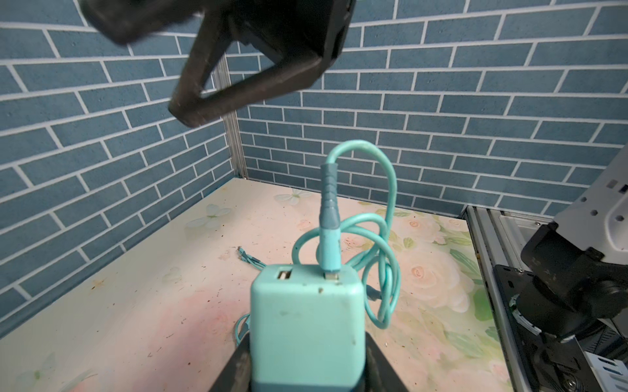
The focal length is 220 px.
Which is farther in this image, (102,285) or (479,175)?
(479,175)

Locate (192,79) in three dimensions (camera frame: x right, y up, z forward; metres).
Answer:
(-0.056, 0.063, 0.110)

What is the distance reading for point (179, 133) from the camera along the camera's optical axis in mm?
587

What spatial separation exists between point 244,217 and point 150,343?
31.2 centimetres

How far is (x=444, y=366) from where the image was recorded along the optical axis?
0.296 metres

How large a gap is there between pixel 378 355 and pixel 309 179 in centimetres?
69.5

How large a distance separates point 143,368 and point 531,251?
0.548 metres

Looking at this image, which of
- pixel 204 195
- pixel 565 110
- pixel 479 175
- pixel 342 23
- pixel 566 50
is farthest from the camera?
pixel 204 195

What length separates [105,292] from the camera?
0.409 m

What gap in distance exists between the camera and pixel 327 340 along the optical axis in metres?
0.072

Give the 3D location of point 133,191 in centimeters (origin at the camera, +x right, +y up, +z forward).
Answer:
(-39.9, 5.1, 51.1)

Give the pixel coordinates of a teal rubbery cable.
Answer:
[391, 189]

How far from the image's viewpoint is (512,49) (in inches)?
16.27

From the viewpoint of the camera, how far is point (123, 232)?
1.670 ft

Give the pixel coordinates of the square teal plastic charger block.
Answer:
(307,315)

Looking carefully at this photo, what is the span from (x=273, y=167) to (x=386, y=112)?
15.92 inches

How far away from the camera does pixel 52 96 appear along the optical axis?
0.364 metres

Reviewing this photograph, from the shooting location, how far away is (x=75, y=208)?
422 millimetres

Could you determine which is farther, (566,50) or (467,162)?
(467,162)
